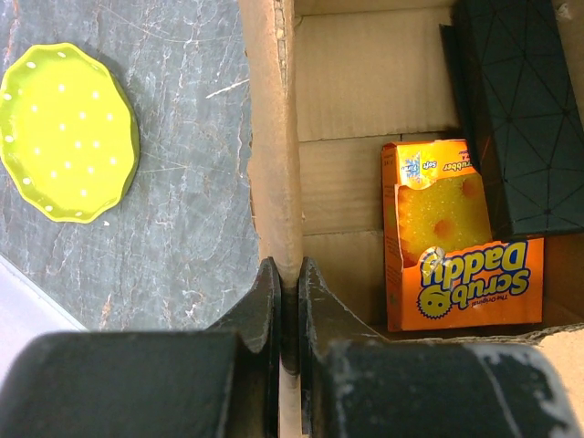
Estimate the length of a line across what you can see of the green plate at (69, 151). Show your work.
Actual size: about 19.3 cm
Edges: (69, 44), (69, 221)
Size in the image = 221 - 44 = 177 px
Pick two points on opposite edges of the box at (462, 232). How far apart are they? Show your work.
Actual size: about 13.3 cm
Edges: (459, 141), (467, 326)
Size in the image = sqrt((467 - 459)^2 + (326 - 141)^2) = 185 px
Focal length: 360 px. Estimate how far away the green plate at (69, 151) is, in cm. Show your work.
Depth = focal length * actual size / size in the image = 360 * 19.3 / 177 = 39.3 cm
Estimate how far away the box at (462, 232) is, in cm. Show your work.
Depth = focal length * actual size / size in the image = 360 * 13.3 / 185 = 25.9 cm
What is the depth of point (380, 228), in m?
0.282
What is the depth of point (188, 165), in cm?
38.4
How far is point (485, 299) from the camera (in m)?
0.258
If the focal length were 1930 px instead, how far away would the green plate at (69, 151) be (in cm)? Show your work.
Depth = focal length * actual size / size in the image = 1930 * 19.3 / 177 = 210.4 cm
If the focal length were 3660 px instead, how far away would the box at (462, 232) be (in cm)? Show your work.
Depth = focal length * actual size / size in the image = 3660 * 13.3 / 185 = 263.1 cm
